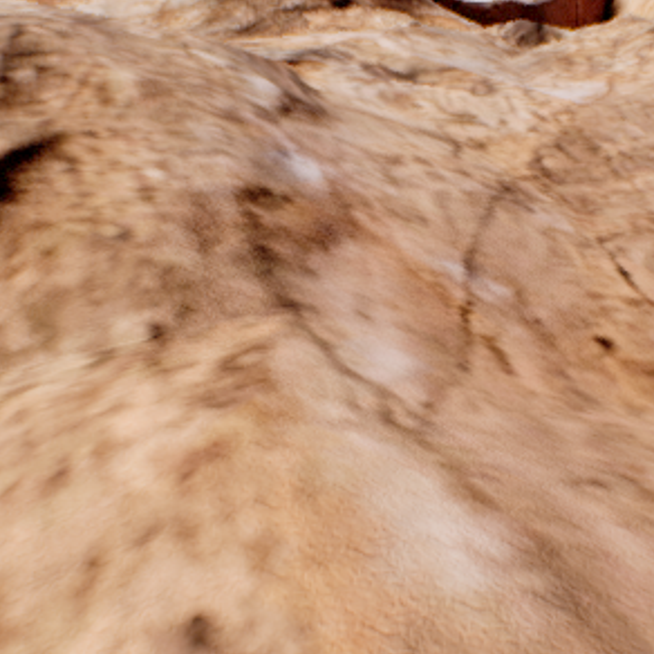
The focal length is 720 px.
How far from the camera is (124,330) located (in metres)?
4.10

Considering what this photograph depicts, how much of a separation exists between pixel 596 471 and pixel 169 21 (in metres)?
18.8

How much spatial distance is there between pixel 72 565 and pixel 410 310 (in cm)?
258

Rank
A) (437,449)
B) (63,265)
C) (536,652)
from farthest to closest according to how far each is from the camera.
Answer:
1. (63,265)
2. (437,449)
3. (536,652)

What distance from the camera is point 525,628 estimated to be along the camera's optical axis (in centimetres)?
195

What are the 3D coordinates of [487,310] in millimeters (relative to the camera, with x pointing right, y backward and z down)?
(1152, -4967, -121)

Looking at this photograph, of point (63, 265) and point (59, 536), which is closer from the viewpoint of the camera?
point (59, 536)

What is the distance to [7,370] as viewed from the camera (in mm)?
4012

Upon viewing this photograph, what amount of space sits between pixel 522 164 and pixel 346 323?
185 inches

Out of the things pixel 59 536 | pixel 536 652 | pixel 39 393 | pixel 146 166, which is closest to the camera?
pixel 536 652

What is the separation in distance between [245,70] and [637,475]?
5.79m

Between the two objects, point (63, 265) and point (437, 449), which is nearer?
point (437, 449)

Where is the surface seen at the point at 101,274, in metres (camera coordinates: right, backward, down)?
(-1.21, -4.26, -0.30)

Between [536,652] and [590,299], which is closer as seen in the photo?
[536,652]

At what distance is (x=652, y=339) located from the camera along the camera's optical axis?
531 centimetres

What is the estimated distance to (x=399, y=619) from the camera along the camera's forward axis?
2058 millimetres

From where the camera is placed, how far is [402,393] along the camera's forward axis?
3501mm

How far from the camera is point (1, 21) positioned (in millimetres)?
6456

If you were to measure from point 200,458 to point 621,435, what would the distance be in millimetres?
2448

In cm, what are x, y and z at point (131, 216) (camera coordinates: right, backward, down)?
(-114, -456, -67)

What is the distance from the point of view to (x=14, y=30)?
6.29 meters

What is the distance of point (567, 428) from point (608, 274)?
279cm

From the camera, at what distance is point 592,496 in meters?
2.85
